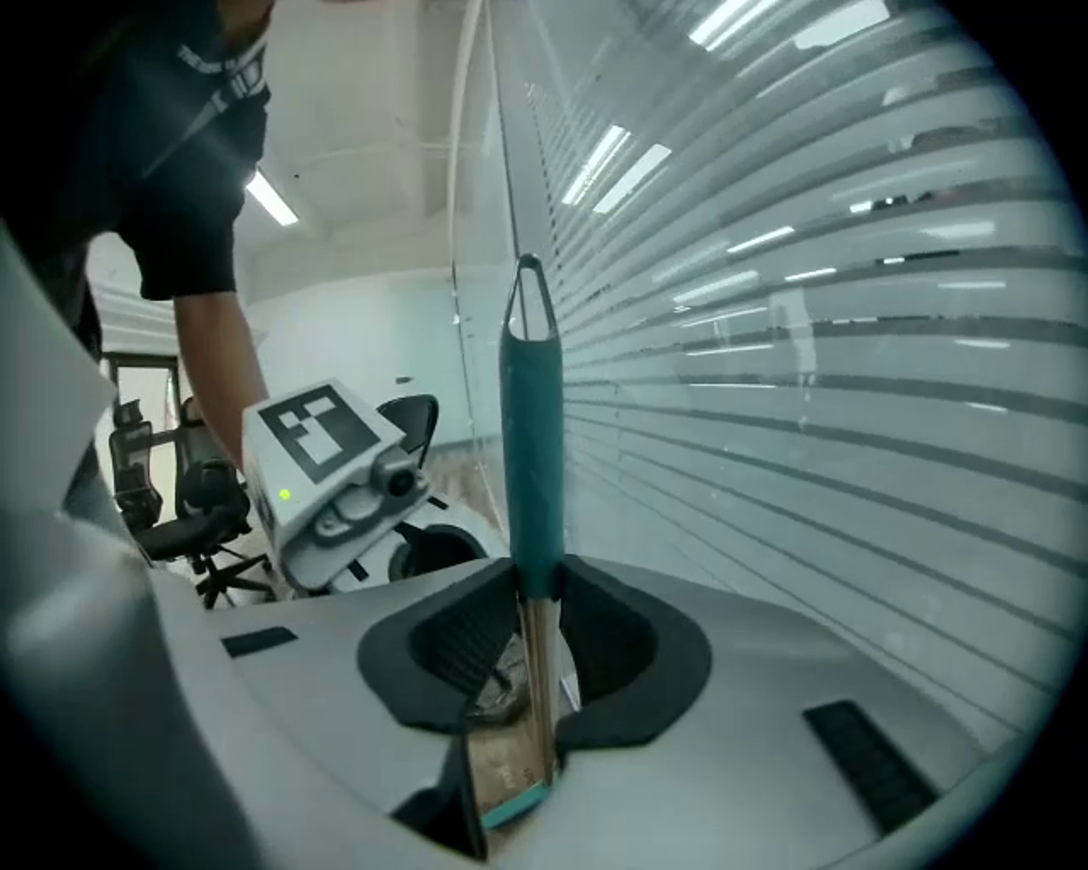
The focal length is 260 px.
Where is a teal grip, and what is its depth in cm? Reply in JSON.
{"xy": [531, 367], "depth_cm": 9.2}
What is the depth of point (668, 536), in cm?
20.0
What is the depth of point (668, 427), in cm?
18.7
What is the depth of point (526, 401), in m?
0.093
